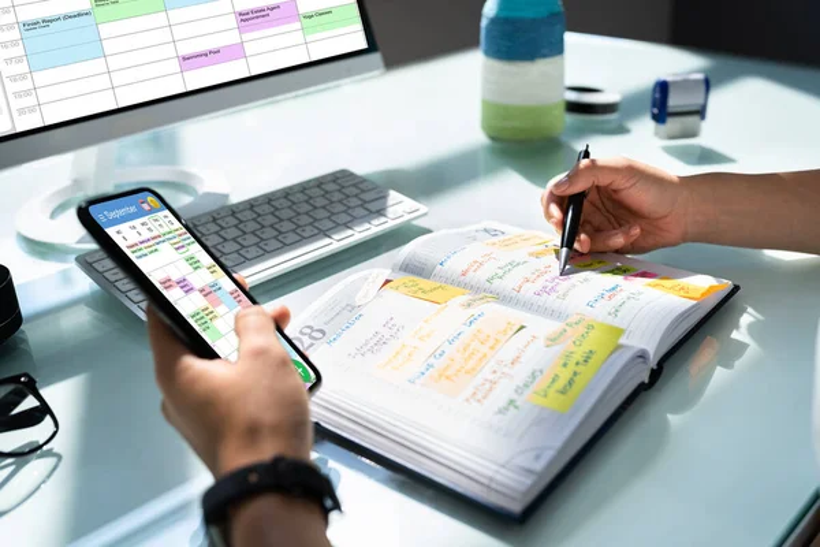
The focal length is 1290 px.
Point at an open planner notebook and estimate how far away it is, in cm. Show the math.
Pixel: (494, 354)
Endpoints: (313, 399), (735, 289)
Size in pixels = sqrt((735 - 313)**2 + (399 - 289)**2) = 436 px
True size ~ 25.7 cm
Depth = focal length * true size / size in pixels = 1290 * 25.7 / 436 = 76.0 cm
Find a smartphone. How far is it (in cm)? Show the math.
Pixel: (178, 274)
Endpoints: (90, 200), (312, 391)
Size in pixels = sqrt((312 - 90)**2 + (391 - 200)**2) = 293 px
True size ~ 16.7 cm
Depth = focal length * true size / size in pixels = 1290 * 16.7 / 293 = 73.5 cm
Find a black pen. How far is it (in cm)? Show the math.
Pixel: (571, 222)
Endpoints: (561, 274), (586, 145)
Size in pixels = sqrt((586 - 561)**2 + (274 - 145)**2) = 131 px
True size ~ 8.9 cm
Depth = focal length * true size / size in pixels = 1290 * 8.9 / 131 = 87.6 cm
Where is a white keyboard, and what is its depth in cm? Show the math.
Pixel: (279, 231)
Endpoints: (88, 275), (424, 207)
Size in pixels = sqrt((424 - 88)**2 + (275 - 207)**2) = 343 px
True size ~ 25.2 cm
Depth = focal length * true size / size in pixels = 1290 * 25.2 / 343 = 94.8 cm
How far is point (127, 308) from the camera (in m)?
0.88
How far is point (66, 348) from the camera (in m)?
0.84
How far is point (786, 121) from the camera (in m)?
1.19
